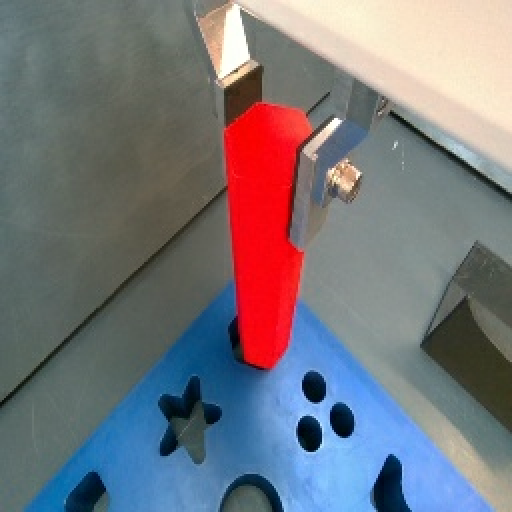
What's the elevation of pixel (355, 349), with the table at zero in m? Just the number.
0.000

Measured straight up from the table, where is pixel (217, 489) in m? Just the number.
0.050

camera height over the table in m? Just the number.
0.289

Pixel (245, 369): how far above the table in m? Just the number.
0.050

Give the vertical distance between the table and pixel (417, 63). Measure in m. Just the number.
0.256

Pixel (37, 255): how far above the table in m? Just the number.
0.057

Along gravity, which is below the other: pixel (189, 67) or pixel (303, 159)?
pixel (189, 67)

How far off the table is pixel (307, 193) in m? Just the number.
0.203

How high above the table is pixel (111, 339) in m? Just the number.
0.000

